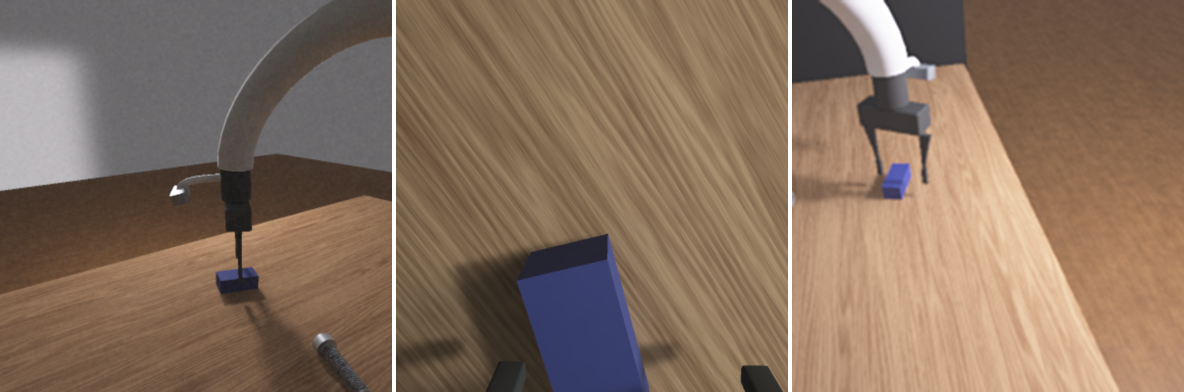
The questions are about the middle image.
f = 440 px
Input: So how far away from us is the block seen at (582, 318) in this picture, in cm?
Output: 16.6 cm
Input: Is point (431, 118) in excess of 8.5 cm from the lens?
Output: Yes
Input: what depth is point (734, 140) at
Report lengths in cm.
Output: 17.6 cm
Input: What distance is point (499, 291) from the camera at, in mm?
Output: 197 mm
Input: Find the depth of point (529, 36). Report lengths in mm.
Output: 170 mm
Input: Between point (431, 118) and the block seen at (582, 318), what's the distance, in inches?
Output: 3.9 in
